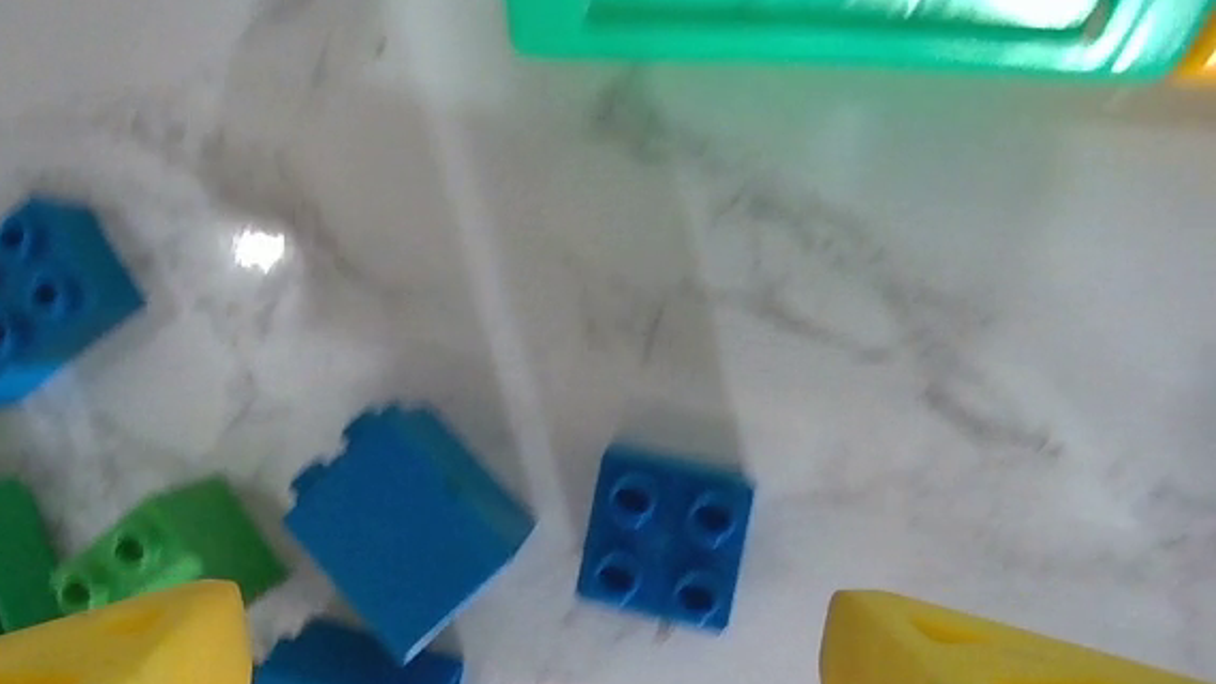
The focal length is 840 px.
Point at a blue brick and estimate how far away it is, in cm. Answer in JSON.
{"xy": [667, 520], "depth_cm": 16.9}
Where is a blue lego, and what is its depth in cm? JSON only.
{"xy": [41, 285], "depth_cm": 19.3}
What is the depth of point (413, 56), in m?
0.20
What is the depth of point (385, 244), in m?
0.20
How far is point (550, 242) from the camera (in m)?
0.20
